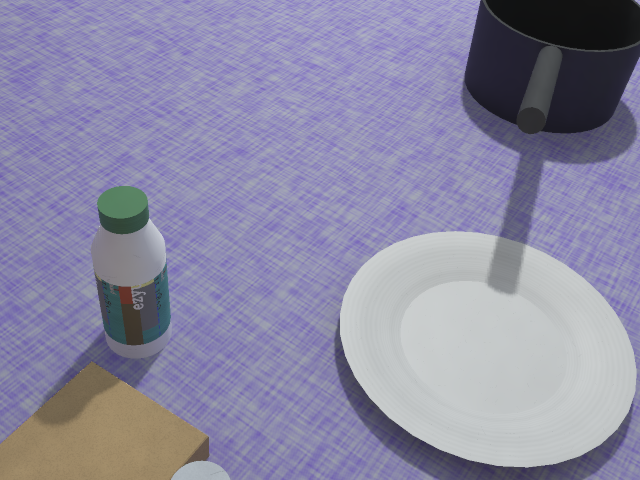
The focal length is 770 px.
Input: teleop here, will the plate fit between the pads at 100 millimeters open? Write 1 for yes and 0 for no.
Output: 0
Input: Is the bottle seen at (131, 274)'s width under 80 millimeters? Write 1 for yes and 0 for no.
Output: 1
Input: Which is nearest the camera out of the bottle seen at (131, 274) and the pot?
Output: bottle
